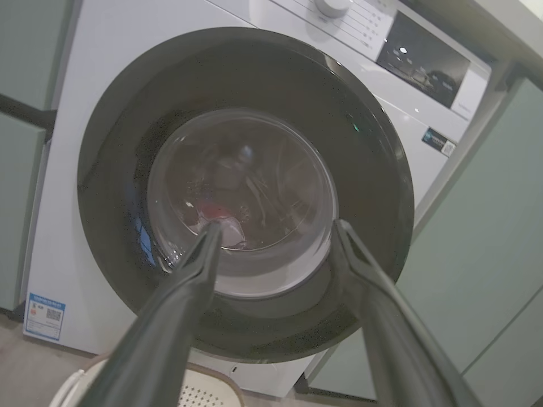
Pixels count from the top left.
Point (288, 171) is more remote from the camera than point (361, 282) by 386 mm.
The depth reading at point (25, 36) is 357 mm.
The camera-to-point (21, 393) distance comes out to 508 mm.
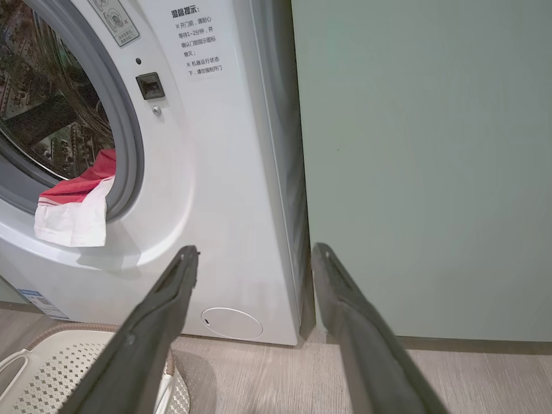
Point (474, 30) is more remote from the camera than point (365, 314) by 122 mm.
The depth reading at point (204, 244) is 359 mm.
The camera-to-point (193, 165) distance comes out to 286 mm.
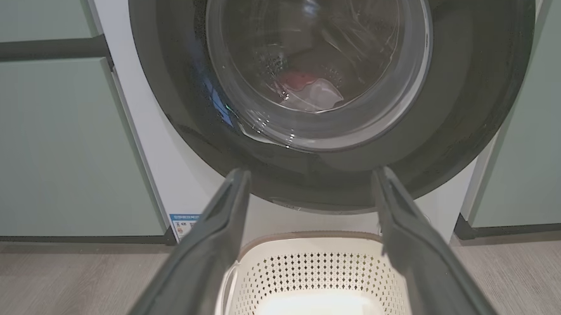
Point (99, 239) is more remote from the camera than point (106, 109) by 228 mm.
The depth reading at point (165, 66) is 446 mm.
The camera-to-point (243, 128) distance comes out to 508 mm.
